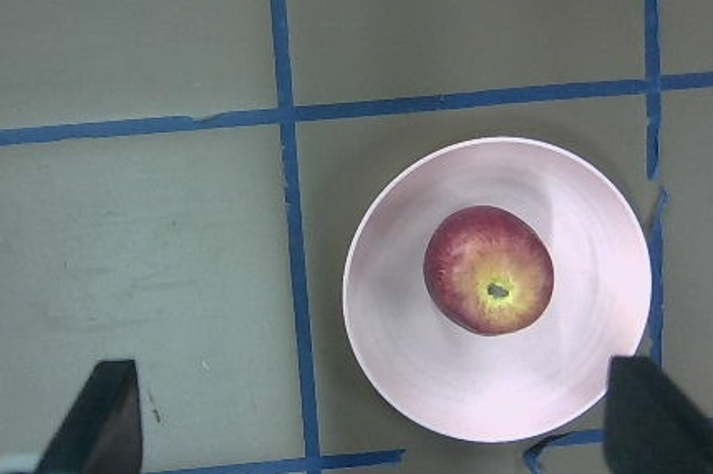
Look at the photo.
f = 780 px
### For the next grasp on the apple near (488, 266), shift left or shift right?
Relative to the end effector, the apple near (488, 266) falls on the right.

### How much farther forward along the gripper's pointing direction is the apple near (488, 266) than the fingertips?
The gripper's remaining advance to be level with the apple near (488, 266) is 27.2 cm.

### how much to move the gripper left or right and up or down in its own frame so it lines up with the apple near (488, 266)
To line the gripper up with the apple near (488, 266) in its own frame, it should move 8.0 cm right and 6.1 cm down.

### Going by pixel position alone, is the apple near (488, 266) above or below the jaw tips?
The apple near (488, 266) appears above the jaw tips in the photo.

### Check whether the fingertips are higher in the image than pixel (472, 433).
Yes.

